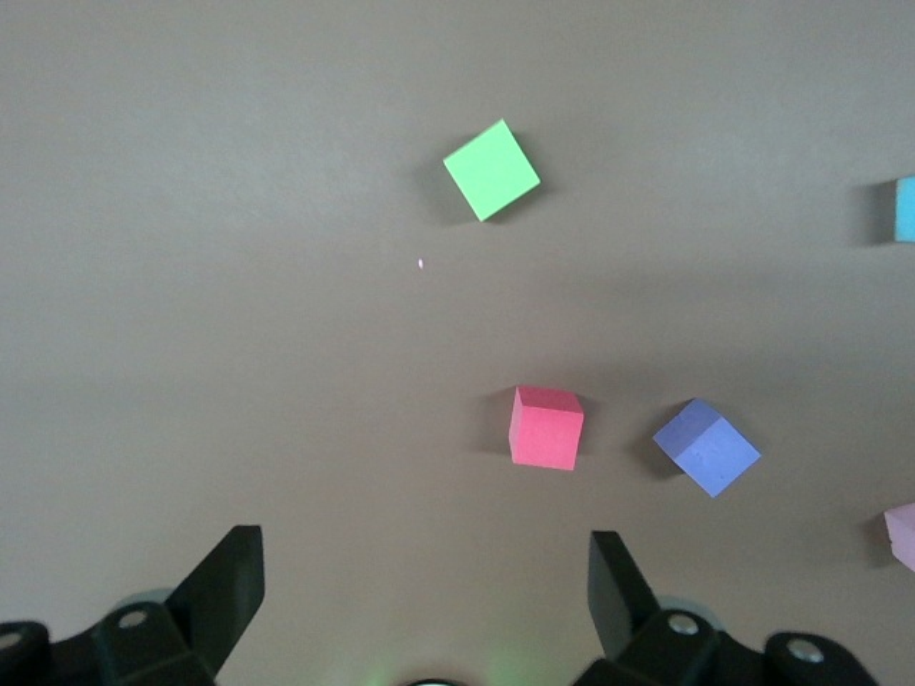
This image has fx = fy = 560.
how much sideways and how much vertical for the gripper to target the skewed green block near column 491, row 170
[a] 34mm right, then 186mm down [b] 34mm right, then 186mm up [c] 34mm left, then 186mm up [d] 34mm left, then 186mm down
b
Still short of the skewed green block near column 491, row 170 after the jaws advance 600mm straight ahead?
[a] Yes [b] No
b
Is my hand nearer to the pinkish-red block near column 548, row 415 or to the purple block near column 701, row 439?
[a] the pinkish-red block [b] the purple block
a
